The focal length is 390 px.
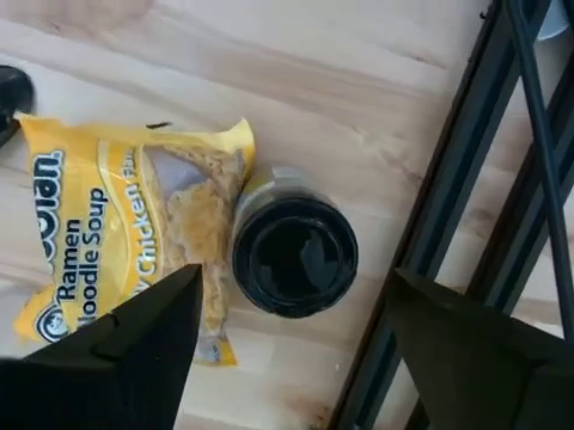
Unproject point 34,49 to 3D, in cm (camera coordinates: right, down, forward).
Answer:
(-13.9, -9.1, 20.3)

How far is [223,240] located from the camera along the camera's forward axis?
0.659ft

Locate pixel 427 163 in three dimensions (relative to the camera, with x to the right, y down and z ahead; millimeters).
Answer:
(84, -31, 240)

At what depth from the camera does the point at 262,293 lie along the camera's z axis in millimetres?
139

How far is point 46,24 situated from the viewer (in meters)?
0.201

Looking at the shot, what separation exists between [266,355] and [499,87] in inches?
8.35

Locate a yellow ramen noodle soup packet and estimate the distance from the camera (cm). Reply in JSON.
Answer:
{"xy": [117, 227], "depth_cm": 18.4}

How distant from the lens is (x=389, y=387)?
0.857ft

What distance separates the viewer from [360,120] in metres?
0.229

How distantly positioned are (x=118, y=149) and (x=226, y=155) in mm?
54

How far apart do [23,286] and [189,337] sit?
0.203 m

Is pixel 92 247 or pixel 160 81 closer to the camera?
pixel 92 247

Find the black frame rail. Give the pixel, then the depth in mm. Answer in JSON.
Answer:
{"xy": [452, 190], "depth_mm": 228}

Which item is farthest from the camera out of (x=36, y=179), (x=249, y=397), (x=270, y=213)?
(x=249, y=397)

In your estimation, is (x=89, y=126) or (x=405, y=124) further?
(x=405, y=124)

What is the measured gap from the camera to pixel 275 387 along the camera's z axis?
0.877 ft

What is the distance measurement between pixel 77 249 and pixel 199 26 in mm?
133

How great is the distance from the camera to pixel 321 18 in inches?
8.42

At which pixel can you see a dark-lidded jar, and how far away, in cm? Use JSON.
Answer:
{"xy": [295, 258], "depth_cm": 13.7}

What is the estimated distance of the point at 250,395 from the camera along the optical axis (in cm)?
26.7
